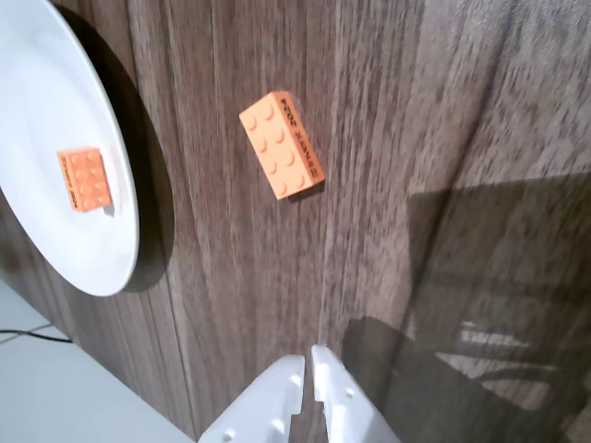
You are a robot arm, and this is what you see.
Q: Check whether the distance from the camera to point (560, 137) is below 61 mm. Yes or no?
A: No
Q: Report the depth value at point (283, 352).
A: Looks like 173 mm.
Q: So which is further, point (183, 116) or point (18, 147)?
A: Point (18, 147), by depth.
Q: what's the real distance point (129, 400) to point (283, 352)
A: It's about 256 mm.
